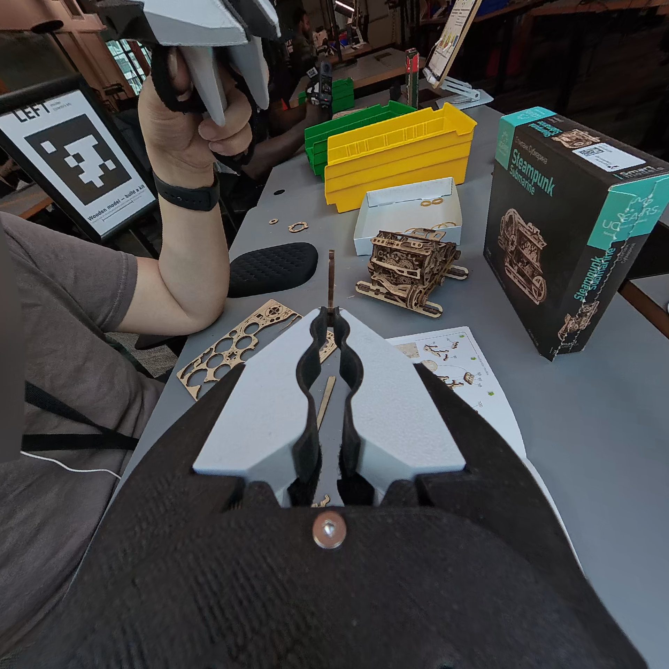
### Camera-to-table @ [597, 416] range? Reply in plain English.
24.1 centimetres or so.

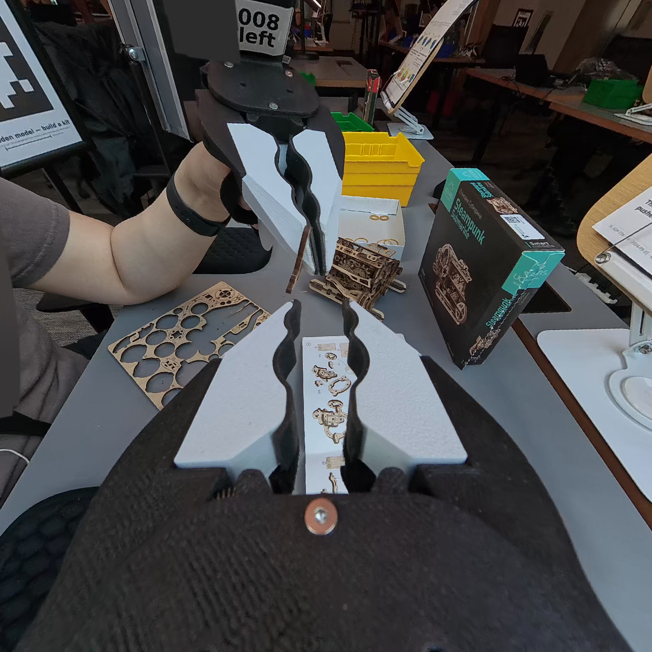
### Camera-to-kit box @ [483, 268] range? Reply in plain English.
28.4 centimetres or so.

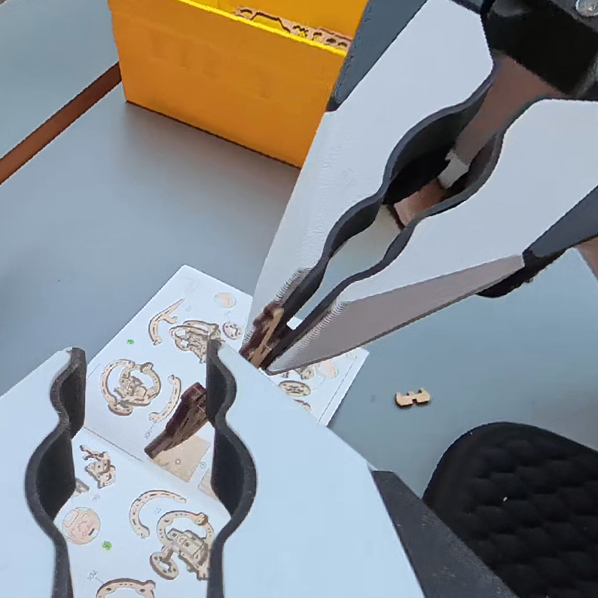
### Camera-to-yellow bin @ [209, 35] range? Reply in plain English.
46.5 centimetres or so.

